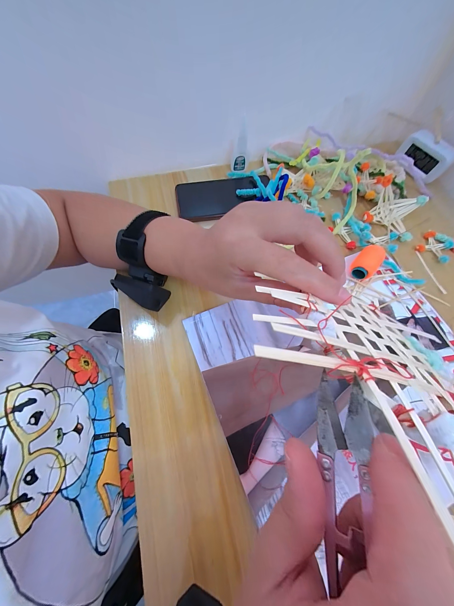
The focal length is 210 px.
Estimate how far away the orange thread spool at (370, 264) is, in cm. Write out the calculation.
Endpoints: (380, 246), (354, 278)
Physical size ≈ 5.9 cm
Size in the image = √((380 − 354)² + (278 − 246)²) = 41 px
Distance = focal length × physical size / size in the image = 210 × 5.9 / 41 = 30.2 cm
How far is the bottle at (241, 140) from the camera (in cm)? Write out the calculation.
Endpoints: (243, 115), (243, 171)
Physical size ≈ 9.5 cm
Size in the image = 171 − 115 = 56 px
Distance = focal length × physical size / size in the image = 210 × 9.5 / 56 = 35.6 cm
